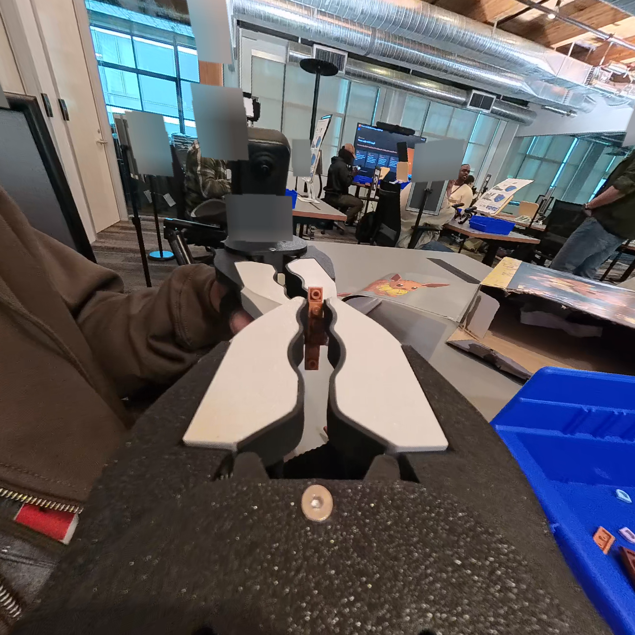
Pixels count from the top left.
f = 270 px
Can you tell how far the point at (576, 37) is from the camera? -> 3873 millimetres or so.
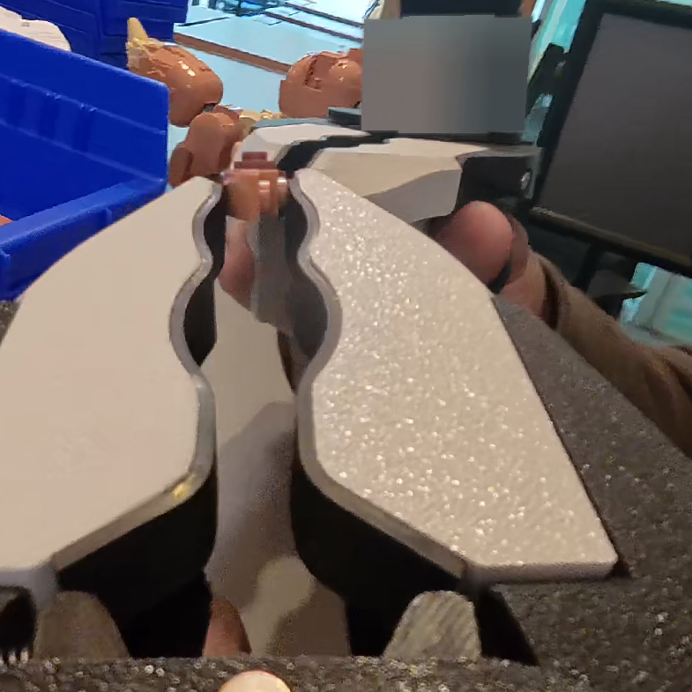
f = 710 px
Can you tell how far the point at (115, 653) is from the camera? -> 59 millimetres or so.
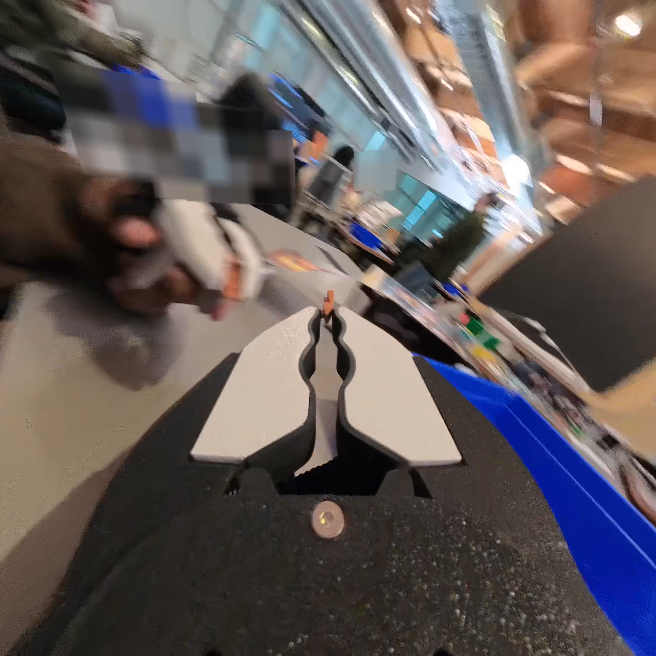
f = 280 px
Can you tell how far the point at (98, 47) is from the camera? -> 1395 millimetres or so.
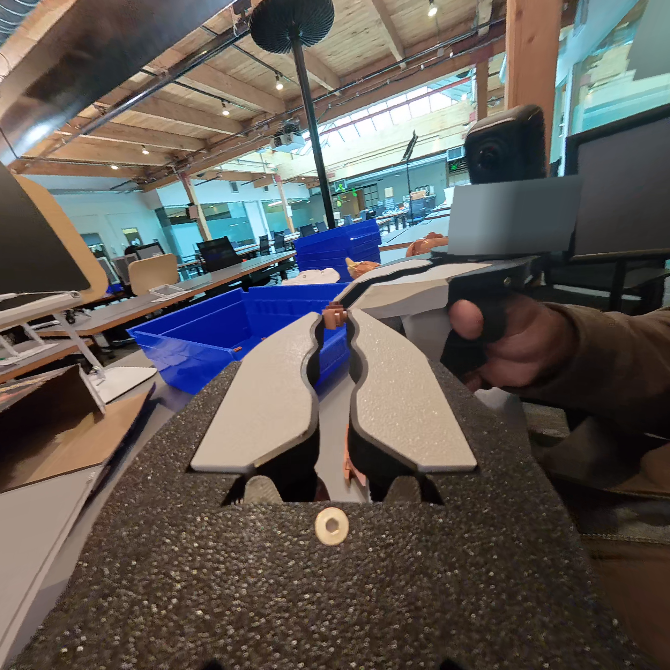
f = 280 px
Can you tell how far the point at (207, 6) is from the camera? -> 1875 millimetres or so.
